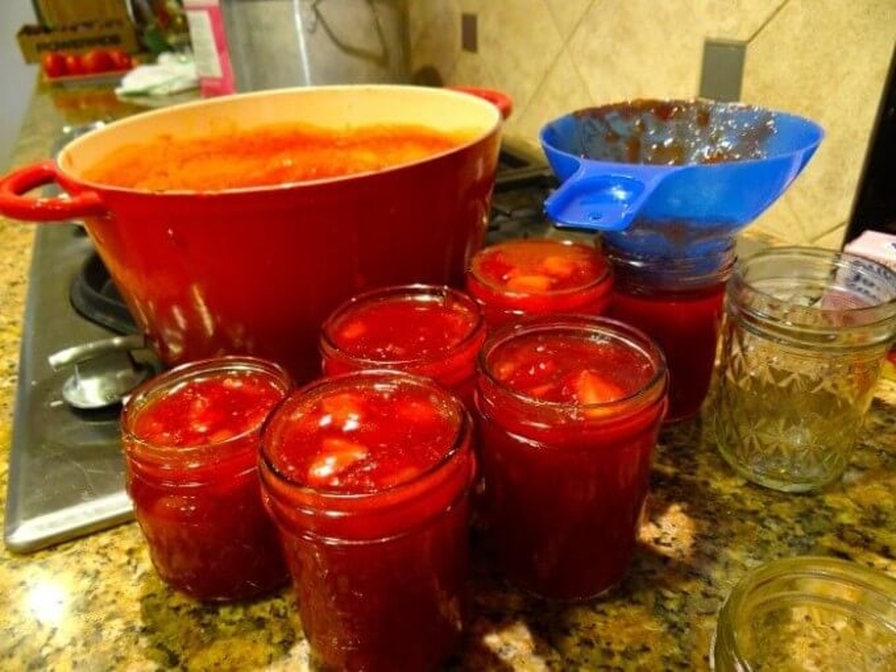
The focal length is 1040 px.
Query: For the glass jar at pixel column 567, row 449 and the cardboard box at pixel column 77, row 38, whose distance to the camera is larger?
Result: The cardboard box.
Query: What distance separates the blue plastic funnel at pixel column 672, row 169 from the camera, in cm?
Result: 47.5 cm.
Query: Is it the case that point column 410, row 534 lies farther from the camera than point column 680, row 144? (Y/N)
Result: N.
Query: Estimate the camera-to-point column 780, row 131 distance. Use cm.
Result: 55.1 cm.
